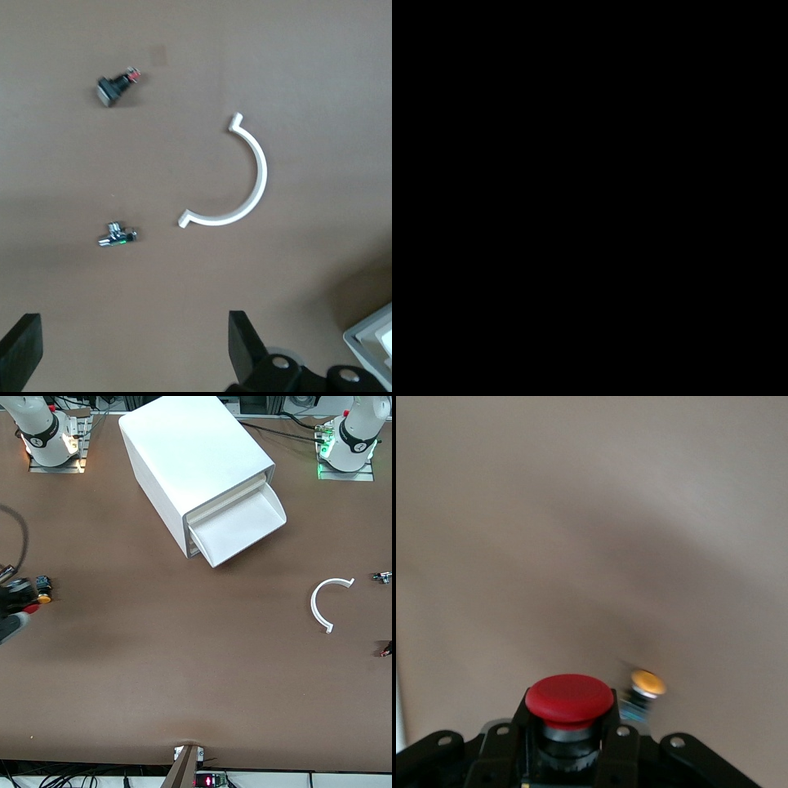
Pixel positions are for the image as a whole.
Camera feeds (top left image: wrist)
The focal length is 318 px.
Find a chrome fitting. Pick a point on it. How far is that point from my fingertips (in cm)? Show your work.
Where the fingertips would meet: pixel (137, 319), depth ≈ 16.4 cm
Chrome fitting: pixel (118, 237), depth ≈ 50.4 cm
Forward = object depth - fingertip depth = 50.4 - 16.4 = 34.0 cm
Right of the fingertips ≈ -5.1 cm
Down from the fingertips ≈ -0.2 cm
Straight-line distance = sqrt(forward^2 + right^2 + down^2) = sqrt(34.0^2 + (-5.1)^2 + (-0.2)^2) = 34.4 cm
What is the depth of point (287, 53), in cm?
47.0
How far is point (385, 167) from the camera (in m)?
0.505
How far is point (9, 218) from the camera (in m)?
0.509
